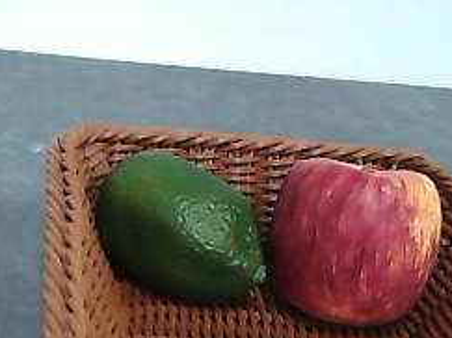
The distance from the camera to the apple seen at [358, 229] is 34 centimetres.
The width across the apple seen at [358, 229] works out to 7 centimetres.
